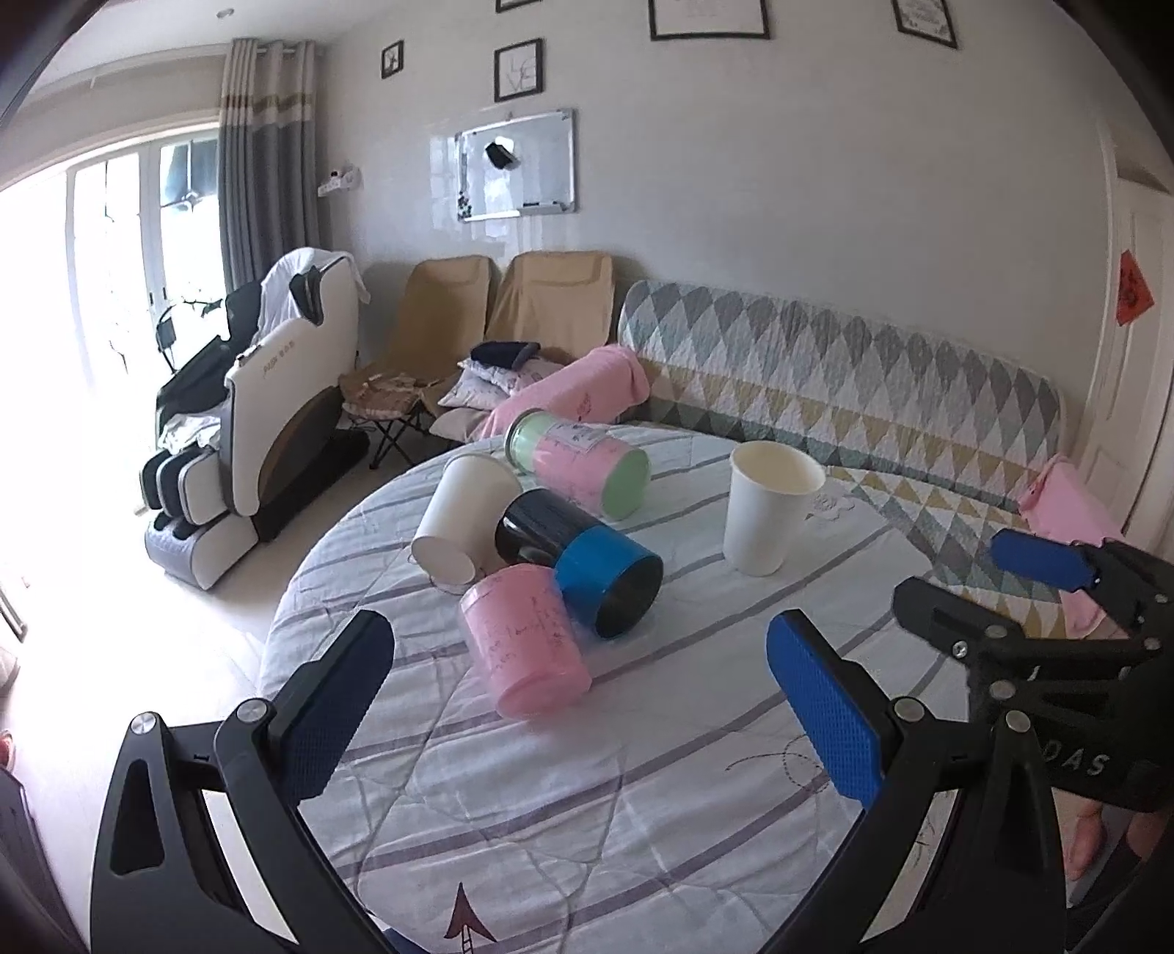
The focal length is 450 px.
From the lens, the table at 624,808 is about 0.181 metres away.
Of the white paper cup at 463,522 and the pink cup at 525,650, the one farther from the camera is the white paper cup.
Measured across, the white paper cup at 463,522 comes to 0.054 metres.
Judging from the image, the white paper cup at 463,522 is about 0.109 metres long.
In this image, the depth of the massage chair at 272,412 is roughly 1.355 metres.
